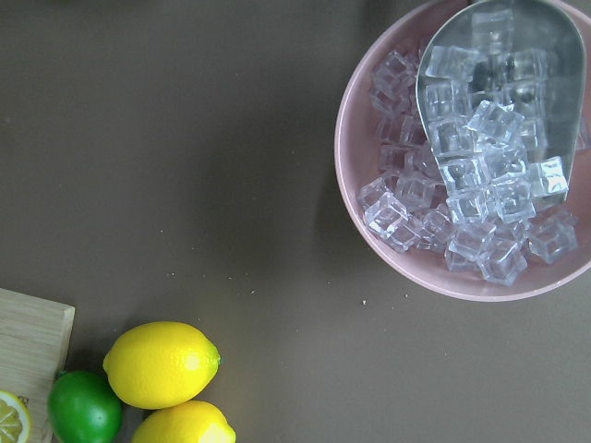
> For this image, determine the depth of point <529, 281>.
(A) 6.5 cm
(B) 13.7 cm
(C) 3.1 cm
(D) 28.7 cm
(D)
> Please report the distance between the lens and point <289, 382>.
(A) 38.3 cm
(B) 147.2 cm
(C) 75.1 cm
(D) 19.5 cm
(A)
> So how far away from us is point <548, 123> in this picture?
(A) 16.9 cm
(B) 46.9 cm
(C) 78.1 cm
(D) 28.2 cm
(D)
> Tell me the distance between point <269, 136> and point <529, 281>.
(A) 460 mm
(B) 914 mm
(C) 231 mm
(C)
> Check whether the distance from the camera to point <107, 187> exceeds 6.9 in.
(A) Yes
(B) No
(A)
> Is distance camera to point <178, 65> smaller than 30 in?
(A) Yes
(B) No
(A)
